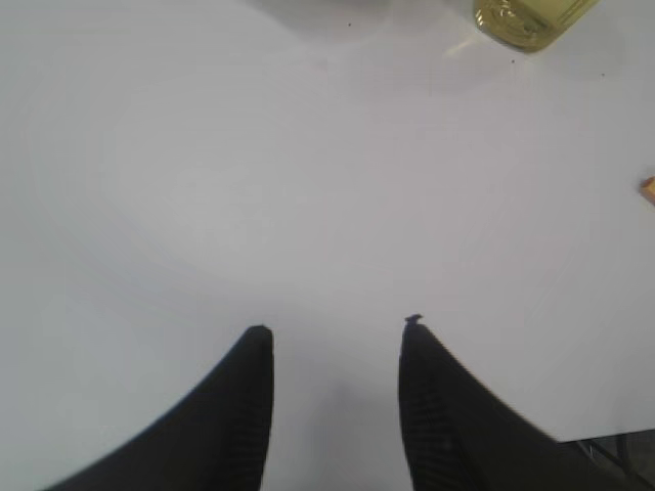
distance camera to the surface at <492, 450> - 7.0 cm
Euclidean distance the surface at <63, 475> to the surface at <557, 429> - 30.2 cm
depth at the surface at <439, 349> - 10.3 cm
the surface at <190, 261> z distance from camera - 31.3 cm
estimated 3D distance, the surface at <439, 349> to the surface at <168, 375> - 24.4 cm
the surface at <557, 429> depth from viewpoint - 32.7 cm
